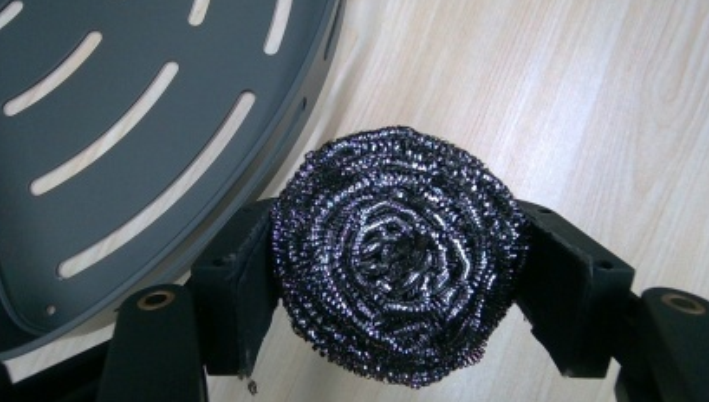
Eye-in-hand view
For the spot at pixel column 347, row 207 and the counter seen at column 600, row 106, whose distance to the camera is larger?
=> It's the counter seen at column 600, row 106.
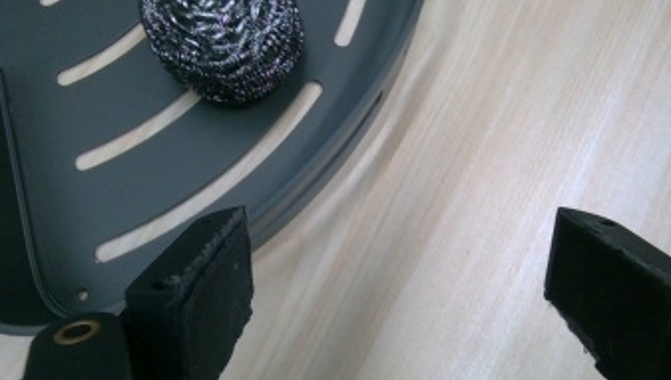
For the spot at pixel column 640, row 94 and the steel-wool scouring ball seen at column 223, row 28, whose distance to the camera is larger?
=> It's the spot at pixel column 640, row 94.
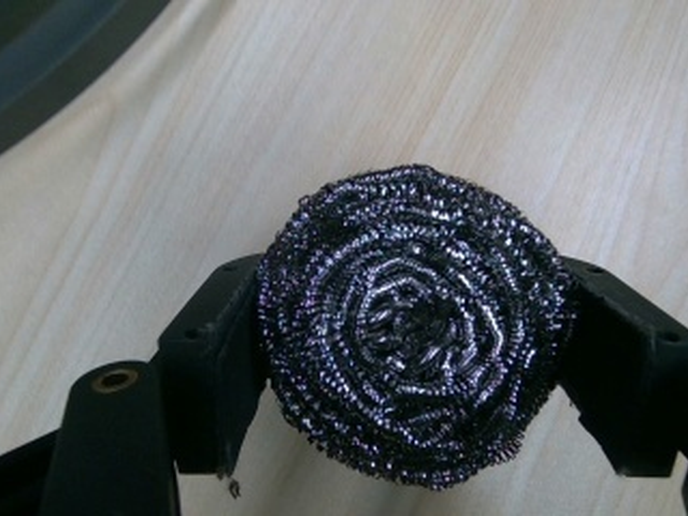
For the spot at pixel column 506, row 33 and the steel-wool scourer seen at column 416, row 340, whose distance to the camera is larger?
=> It's the spot at pixel column 506, row 33.
